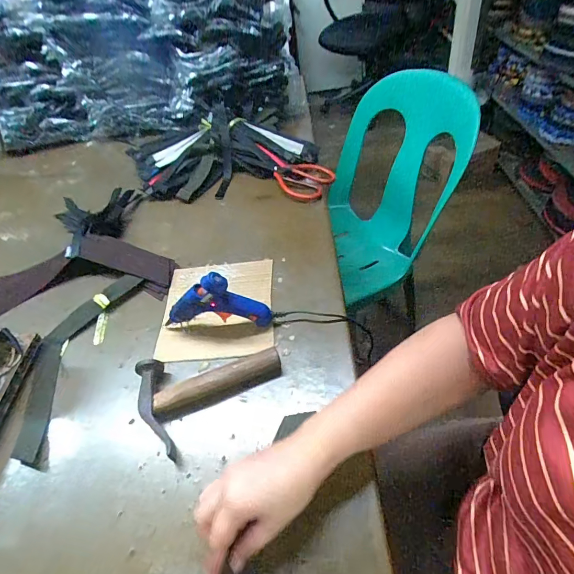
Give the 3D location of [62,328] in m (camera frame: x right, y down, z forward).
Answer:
(-0.318, 0.058, 0.533)

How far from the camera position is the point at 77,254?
23.24 inches

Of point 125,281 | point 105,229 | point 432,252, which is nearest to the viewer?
point 125,281

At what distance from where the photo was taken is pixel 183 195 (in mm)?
718

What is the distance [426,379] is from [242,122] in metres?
0.606

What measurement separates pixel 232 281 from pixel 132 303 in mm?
150

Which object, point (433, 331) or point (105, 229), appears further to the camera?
point (105, 229)

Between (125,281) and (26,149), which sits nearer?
(125,281)

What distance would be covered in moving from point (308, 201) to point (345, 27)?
5.312 feet

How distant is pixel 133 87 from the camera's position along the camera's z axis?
32.24 inches

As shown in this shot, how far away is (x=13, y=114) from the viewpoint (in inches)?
33.70

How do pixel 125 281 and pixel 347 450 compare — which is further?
pixel 125 281

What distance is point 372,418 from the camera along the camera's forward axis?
0.353m

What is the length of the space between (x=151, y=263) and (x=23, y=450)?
287mm

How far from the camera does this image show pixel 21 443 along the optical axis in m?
0.419

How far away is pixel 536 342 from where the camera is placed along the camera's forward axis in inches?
11.39

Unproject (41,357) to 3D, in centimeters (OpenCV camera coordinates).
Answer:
(-32.7, 9.4, 50.2)

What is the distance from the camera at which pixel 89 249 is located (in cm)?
59.3

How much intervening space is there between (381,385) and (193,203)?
51.3 centimetres

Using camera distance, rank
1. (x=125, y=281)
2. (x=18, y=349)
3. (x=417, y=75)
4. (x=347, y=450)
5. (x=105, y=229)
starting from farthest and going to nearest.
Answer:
(x=417, y=75) → (x=105, y=229) → (x=125, y=281) → (x=18, y=349) → (x=347, y=450)

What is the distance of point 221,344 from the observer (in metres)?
0.500

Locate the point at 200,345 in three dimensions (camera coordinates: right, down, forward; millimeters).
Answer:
(-115, 78, 504)

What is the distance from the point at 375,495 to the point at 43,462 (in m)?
0.352
